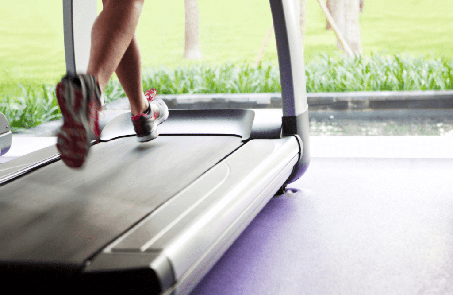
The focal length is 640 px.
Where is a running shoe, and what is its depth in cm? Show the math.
Location: (78, 118)
Edges: (74, 167), (81, 74)
Size in pixels = √((81 − 74)² + (167 − 74)²) = 93 px
Physical size ≈ 25.0 cm
Distance from the camera = focal length × physical size / size in pixels = 640 × 25.0 / 93 = 172.0 cm
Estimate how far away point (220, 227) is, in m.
1.589
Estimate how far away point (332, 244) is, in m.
1.866
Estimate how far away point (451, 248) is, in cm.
181.0
